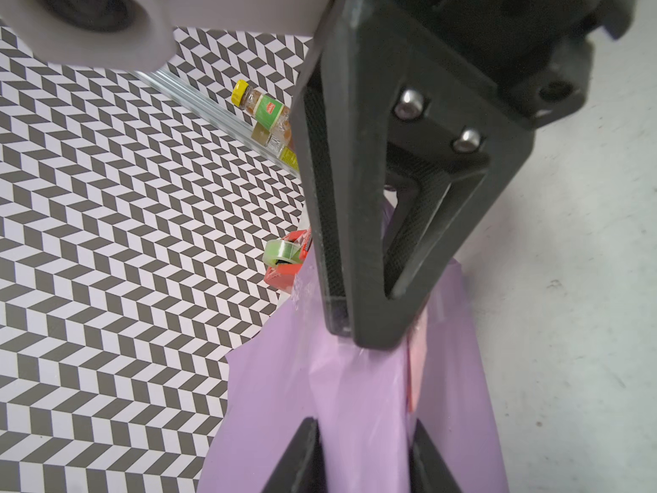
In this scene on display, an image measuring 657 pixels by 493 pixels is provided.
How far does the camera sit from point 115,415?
1.316ft

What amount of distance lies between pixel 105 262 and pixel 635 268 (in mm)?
603

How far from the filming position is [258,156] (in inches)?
29.06

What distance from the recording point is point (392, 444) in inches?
2.86

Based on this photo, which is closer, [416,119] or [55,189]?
[416,119]

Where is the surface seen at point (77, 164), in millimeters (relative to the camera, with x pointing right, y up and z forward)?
(-419, 126, 525)

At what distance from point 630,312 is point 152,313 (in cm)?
55.4

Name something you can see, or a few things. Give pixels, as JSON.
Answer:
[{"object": "paper", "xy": [292, 410]}]

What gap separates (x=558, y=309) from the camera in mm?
113

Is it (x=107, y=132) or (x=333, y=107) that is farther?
(x=107, y=132)

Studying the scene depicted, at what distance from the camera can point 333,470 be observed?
7.6 cm

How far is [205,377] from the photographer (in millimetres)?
467

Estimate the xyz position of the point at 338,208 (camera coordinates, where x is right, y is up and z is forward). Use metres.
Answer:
(0.003, 0.009, 0.075)

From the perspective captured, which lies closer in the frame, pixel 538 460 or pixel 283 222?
pixel 538 460

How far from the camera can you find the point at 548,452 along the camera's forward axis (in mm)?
96

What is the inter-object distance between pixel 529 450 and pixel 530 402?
0.017 meters

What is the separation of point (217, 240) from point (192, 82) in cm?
37.1

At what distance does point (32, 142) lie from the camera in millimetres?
506
